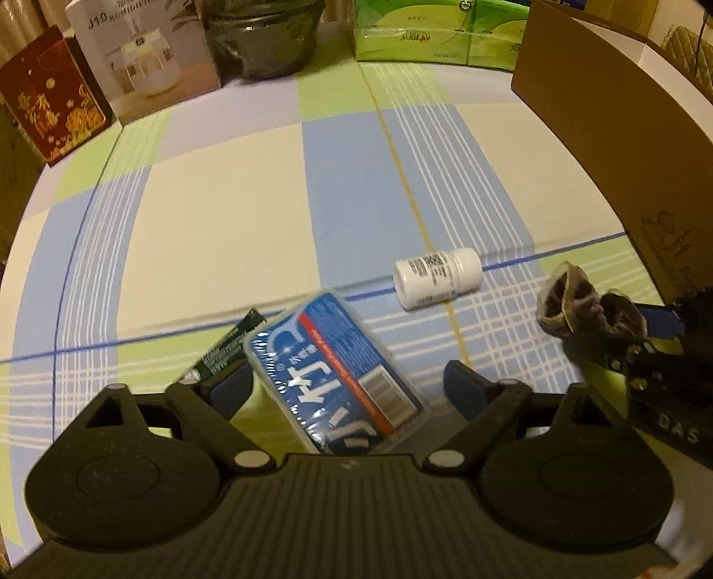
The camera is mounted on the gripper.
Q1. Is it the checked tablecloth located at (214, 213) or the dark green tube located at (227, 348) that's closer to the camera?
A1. dark green tube

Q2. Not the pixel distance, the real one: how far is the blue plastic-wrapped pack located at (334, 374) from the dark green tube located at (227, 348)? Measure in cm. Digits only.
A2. 7.0

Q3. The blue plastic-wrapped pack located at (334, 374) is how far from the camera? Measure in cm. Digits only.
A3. 14.3

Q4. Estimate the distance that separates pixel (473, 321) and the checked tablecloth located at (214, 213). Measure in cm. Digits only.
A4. 19.1

